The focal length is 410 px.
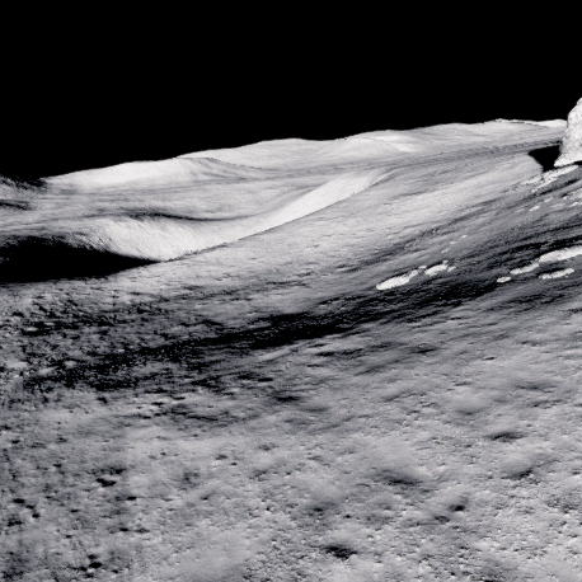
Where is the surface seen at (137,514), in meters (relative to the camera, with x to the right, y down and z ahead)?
(-3.86, 5.66, 9.92)

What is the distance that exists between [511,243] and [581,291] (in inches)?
428

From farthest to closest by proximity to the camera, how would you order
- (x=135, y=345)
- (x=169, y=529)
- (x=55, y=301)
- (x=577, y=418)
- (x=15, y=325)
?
1. (x=55, y=301)
2. (x=15, y=325)
3. (x=135, y=345)
4. (x=169, y=529)
5. (x=577, y=418)

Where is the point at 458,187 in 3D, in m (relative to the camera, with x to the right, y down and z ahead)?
(19.33, -11.72, 47.56)

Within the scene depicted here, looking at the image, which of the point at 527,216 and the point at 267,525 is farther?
the point at 527,216

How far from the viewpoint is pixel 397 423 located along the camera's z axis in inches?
392

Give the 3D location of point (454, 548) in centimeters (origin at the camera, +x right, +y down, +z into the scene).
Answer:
(276, 435, 642)

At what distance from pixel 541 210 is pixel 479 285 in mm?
14152

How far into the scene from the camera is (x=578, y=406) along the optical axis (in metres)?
8.39

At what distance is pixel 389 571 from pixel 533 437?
4.07 m

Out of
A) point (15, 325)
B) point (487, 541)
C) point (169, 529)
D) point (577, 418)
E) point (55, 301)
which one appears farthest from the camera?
point (55, 301)

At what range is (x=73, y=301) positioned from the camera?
4210 centimetres

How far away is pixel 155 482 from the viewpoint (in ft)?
36.1

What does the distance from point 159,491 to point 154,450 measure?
2.30 metres

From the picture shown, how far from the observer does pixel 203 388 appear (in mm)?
16453

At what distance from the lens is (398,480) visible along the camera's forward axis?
821 centimetres

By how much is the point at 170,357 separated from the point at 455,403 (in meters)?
16.2

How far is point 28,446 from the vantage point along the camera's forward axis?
15.2 metres

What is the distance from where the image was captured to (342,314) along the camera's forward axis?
21.4m

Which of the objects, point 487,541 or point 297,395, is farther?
point 297,395

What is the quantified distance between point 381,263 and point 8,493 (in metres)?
26.7

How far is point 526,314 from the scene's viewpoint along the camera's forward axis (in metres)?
13.0

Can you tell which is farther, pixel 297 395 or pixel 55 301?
pixel 55 301
